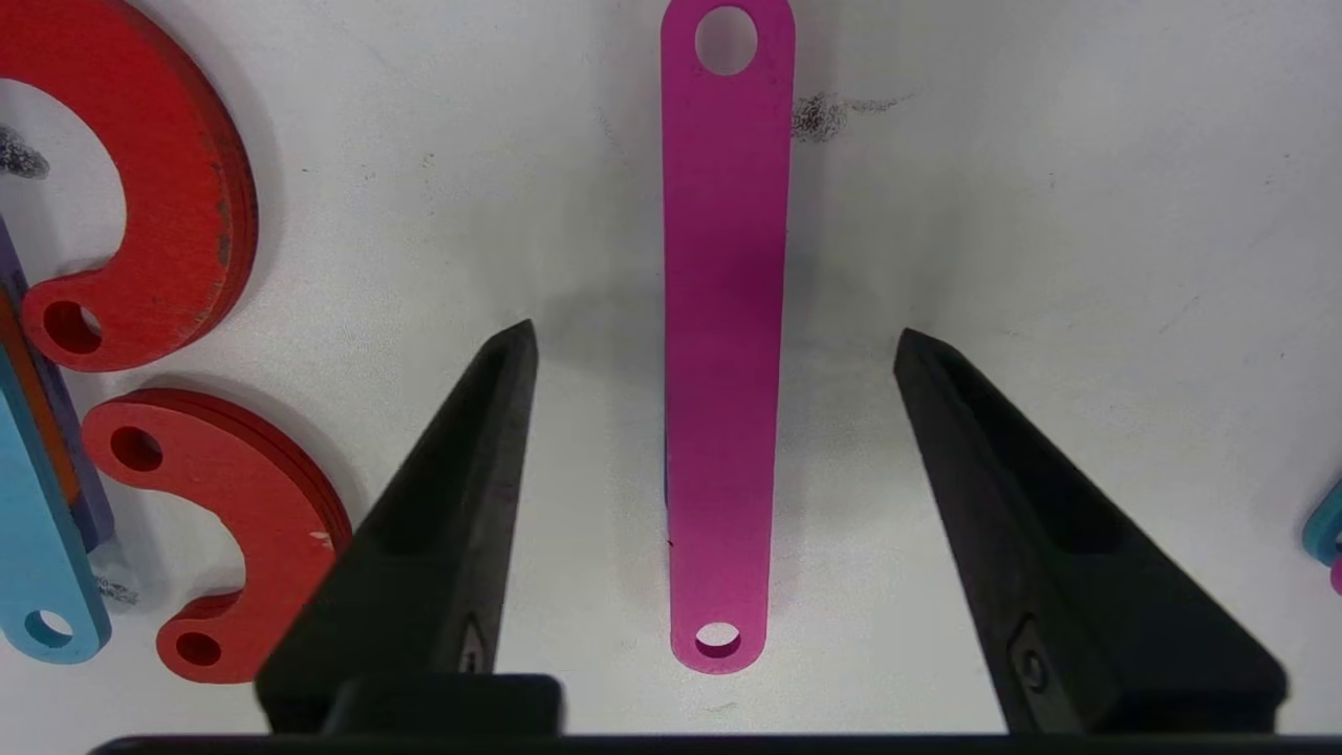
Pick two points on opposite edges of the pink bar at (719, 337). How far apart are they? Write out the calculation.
Physical size ≈ 2.0 cm
Opposite edges: (665, 337), (781, 337)
Size in the image = 781 - 665 = 116 px
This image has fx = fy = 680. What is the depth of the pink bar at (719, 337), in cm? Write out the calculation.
Depth = focal length * physical size / size in the image = 680 * 2.0 / 116 = 11.7 cm
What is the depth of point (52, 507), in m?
0.13
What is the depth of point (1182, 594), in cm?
7.1
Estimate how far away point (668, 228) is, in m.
0.11
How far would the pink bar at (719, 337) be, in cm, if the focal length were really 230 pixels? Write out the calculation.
Depth = focal length * physical size / size in the image = 230 * 2.0 / 116 = 4.0 cm
